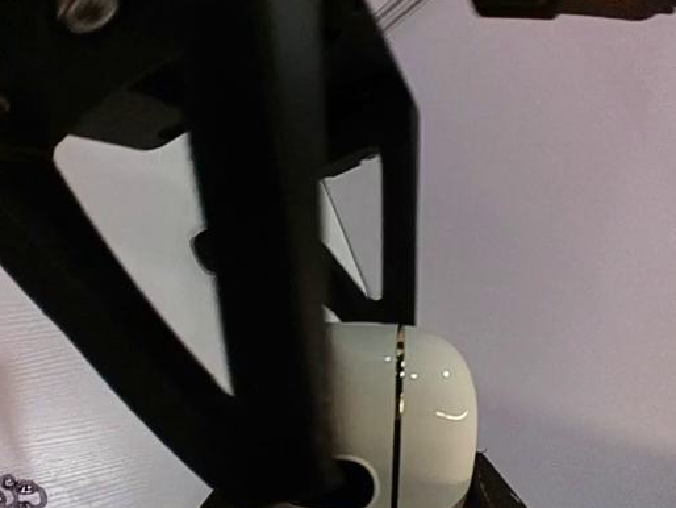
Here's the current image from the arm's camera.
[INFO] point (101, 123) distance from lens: 0.087m
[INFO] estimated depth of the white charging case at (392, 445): 0.070m
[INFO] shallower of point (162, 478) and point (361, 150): point (361, 150)
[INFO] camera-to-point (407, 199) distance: 0.136m
